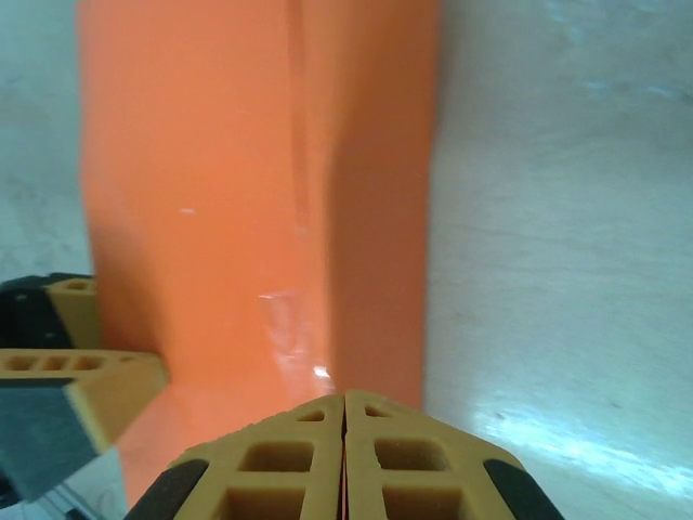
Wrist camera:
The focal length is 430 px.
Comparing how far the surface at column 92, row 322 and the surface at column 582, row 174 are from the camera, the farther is the surface at column 92, row 322.
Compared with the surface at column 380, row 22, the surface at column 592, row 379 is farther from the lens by 30 mm.
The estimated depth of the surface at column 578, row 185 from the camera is 141 mm.
